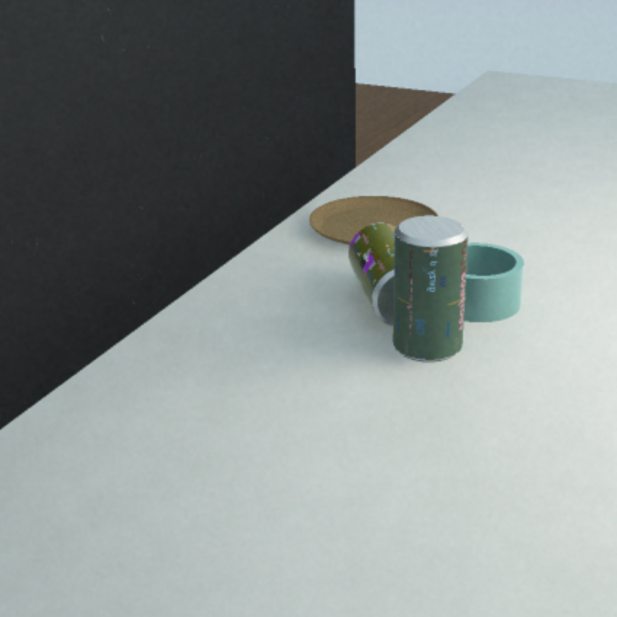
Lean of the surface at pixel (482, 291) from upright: 0°
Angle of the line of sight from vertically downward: 63°
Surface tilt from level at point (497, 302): 90°
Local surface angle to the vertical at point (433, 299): 0°
